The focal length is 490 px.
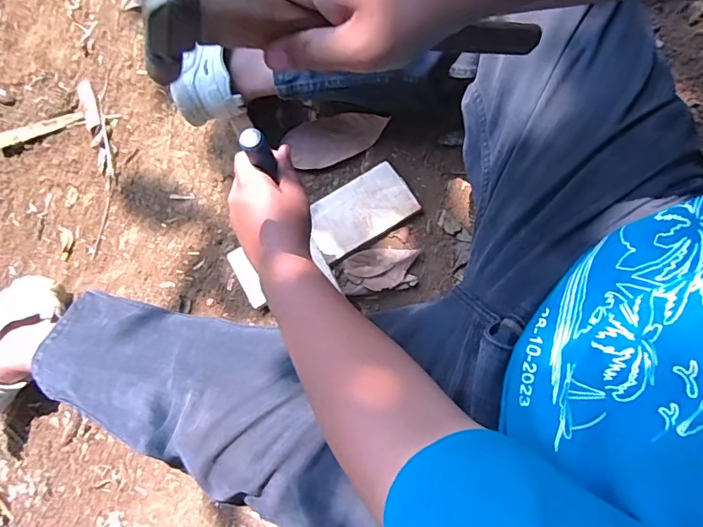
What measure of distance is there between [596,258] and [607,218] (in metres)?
0.12

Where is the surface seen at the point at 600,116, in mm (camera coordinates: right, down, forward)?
(230, -136, 453)

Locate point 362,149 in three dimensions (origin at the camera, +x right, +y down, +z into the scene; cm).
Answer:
(1.6, -16.6, 71.3)

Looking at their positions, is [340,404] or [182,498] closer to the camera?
[340,404]

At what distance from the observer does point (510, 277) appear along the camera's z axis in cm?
44.6

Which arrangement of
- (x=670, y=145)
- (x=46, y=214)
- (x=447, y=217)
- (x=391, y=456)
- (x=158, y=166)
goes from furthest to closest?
(x=46, y=214)
(x=158, y=166)
(x=447, y=217)
(x=670, y=145)
(x=391, y=456)

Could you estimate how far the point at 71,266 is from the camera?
81.6cm

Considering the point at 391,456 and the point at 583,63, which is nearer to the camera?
the point at 391,456

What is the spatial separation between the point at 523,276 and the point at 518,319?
7.0 cm

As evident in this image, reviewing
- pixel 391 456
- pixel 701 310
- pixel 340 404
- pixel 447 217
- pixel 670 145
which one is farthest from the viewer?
pixel 447 217

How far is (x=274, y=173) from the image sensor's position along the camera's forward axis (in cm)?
47.8

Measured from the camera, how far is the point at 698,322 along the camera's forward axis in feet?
0.77

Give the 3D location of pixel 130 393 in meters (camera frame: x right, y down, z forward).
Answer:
(-0.277, 0.164, 0.610)

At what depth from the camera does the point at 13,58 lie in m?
0.89

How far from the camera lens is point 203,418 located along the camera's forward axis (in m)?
0.52

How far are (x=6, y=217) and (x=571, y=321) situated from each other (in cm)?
95.9

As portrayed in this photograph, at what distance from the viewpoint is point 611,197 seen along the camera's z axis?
434mm

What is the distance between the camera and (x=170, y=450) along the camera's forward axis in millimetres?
531

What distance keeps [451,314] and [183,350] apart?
0.34m

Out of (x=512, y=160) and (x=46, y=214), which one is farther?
(x=46, y=214)

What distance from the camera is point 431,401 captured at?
30.1 centimetres

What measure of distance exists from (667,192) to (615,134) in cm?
6.8

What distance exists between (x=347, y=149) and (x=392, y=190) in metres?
0.09
